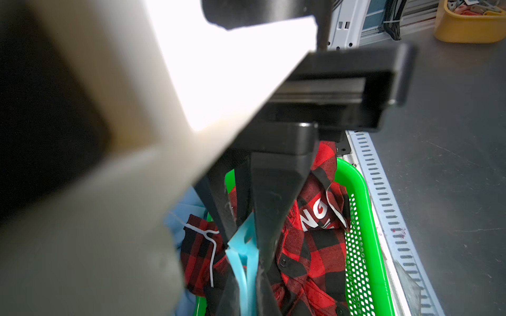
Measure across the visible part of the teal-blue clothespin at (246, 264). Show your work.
Real size ≈ 1.2 cm
Opposite edges: (231, 267), (258, 263)
Size in the image = √((258 - 231)² + (267 - 263)²) = 27 px
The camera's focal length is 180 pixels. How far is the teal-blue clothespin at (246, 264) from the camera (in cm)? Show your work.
Distance = focal length × real size / size in the image = 180 × 1.2 / 27 = 8.0 cm
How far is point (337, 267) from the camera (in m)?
0.261
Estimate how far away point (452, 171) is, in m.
0.345
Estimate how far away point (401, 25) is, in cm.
54.3
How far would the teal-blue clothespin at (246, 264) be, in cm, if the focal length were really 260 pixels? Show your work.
Distance = focal length × real size / size in the image = 260 × 1.2 / 27 = 11.6 cm
